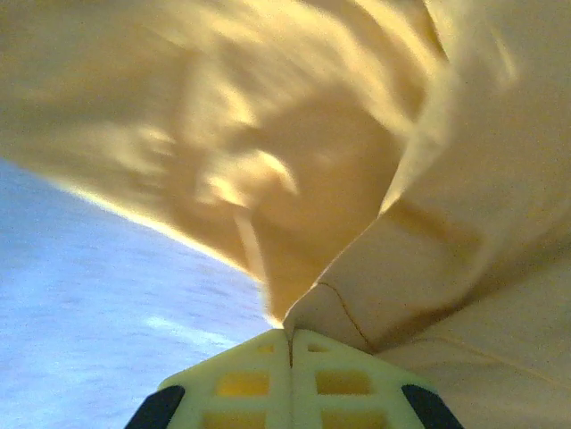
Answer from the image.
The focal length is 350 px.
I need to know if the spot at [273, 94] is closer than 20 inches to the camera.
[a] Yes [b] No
a
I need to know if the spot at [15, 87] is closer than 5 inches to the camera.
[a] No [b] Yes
a
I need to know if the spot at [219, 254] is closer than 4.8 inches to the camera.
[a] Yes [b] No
b
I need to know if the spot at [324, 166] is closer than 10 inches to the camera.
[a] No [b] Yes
b
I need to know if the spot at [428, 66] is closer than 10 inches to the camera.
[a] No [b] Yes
b
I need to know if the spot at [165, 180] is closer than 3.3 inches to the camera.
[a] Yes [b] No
b
